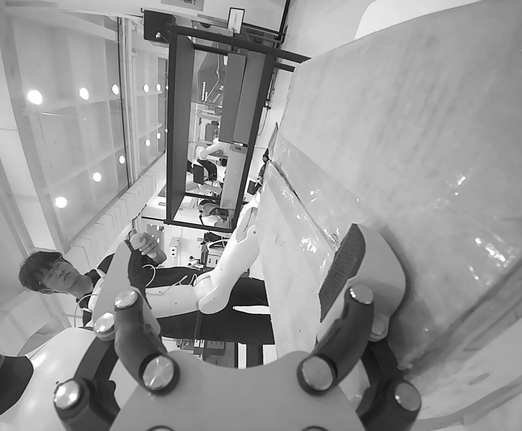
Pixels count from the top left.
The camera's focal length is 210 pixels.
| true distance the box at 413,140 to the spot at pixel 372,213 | 3.7cm. |
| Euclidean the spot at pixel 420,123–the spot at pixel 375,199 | 3.7cm. |
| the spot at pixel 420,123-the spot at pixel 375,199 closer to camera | The spot at pixel 420,123. |
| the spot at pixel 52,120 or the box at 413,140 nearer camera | The box at 413,140. |
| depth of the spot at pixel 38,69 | 261.4cm. |
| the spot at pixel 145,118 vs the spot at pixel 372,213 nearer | The spot at pixel 372,213. |
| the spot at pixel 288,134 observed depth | 26.1cm. |
